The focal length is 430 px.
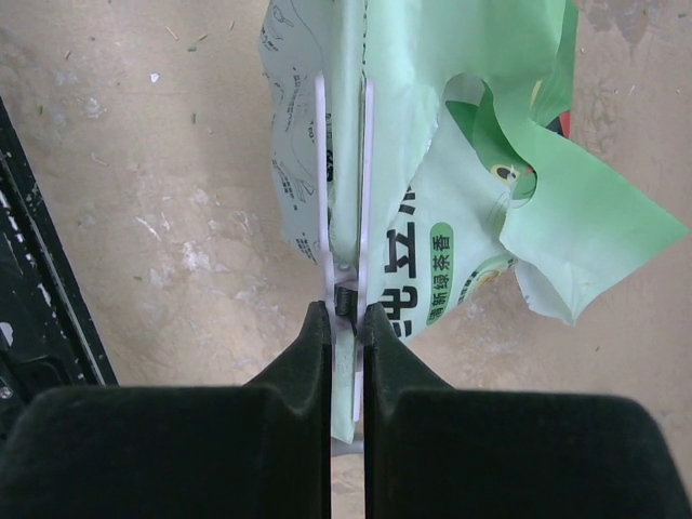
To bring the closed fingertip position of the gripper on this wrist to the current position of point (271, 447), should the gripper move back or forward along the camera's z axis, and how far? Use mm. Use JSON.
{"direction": "back", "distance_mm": 103}

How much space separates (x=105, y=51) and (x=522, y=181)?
269mm

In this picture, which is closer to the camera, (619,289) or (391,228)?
(391,228)

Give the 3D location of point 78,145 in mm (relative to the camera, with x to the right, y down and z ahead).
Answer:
(-186, -81, 283)

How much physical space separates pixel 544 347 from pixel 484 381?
0.06m

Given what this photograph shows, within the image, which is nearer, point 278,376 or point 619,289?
point 278,376

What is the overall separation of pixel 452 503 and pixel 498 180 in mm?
185

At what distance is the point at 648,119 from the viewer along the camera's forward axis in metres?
0.32

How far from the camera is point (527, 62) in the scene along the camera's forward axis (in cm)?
14.5

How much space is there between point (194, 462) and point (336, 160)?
0.12 meters

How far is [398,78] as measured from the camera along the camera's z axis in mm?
156

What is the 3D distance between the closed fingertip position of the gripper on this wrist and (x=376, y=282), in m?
0.06

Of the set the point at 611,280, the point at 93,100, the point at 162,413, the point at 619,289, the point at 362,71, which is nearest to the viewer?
the point at 162,413

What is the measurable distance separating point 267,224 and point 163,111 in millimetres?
102

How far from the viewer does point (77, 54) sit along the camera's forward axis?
270 mm

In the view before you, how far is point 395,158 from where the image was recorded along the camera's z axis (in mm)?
169

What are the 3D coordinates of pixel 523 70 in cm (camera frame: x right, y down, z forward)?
(6.0, -6.8, 14.8)

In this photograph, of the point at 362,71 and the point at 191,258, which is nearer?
the point at 362,71

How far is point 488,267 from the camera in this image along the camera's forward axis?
213 mm

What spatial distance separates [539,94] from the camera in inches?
7.40

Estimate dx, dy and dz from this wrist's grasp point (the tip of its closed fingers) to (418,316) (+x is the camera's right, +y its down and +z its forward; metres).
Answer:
(0.034, 0.010, 0.062)

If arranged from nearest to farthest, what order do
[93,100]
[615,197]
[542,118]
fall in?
1. [542,118]
2. [615,197]
3. [93,100]

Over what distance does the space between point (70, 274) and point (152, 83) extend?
148 mm

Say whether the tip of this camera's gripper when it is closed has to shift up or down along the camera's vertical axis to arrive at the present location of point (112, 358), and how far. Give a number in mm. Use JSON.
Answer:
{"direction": "down", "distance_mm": 56}

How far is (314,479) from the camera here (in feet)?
0.24

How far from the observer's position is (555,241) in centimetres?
22.2

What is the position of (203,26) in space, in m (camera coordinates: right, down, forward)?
(-0.097, -0.155, 0.274)
